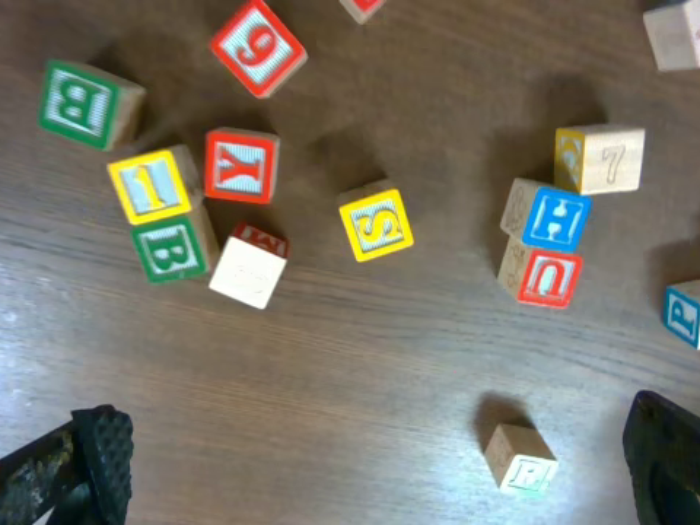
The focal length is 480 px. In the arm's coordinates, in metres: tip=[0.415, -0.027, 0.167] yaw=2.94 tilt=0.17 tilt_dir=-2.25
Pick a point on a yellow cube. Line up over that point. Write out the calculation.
Yellow cube: at (374, 218)
Going straight down, the gripper lands at: (337, 227)
Offset right in the image: about 0.017 m
Offset up in the image: about 0.012 m
Image right, in the arm's axes = (cos(yaw), sin(yaw)) = (cos(2.94), sin(2.94)) = (-0.980, 0.200)
Image up, in the arm's axes = (-sin(yaw), cos(yaw)) = (-0.200, -0.980)
Move = offset right * image right + offset up * image up = 0.017 * (-0.980, 0.200) + 0.012 * (-0.200, -0.980) = (-0.019, -0.008) m
New position = tip + move = (0.415, -0.027) + (-0.019, -0.008) = (0.396, -0.035) m
Distance to move = sqrt((-0.019)^2 + (-0.008)^2) = 0.021 m
Lined up to begin with (within 0.02 m)? 0.021 >= 0.02, so no
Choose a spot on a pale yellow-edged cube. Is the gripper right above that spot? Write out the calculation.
Pale yellow-edged cube: at (598, 150)
Going straight down, the gripper lands at: (337, 227)
Offset right in the image: about 0.127 m
Offset up in the image: about 0.045 m
Image right, in the arm's axes = (cos(yaw), sin(yaw)) = (cos(2.94), sin(2.94)) = (-0.980, 0.200)
Image up, in the arm's axes = (-sin(yaw), cos(yaw)) = (-0.200, -0.980)
Move = offset right * image right + offset up * image up = 0.127 * (-0.980, 0.200) + 0.045 * (-0.200, -0.980) = (-0.133, -0.019) m
New position = tip + move = (0.415, -0.027) + (-0.133, -0.019) = (0.282, -0.046) m
Distance to move = sqrt((-0.133)^2 + (-0.019)^2) = 0.134 m
Lined up (within 0.02 m)? 0.134 >= 0.02, so no
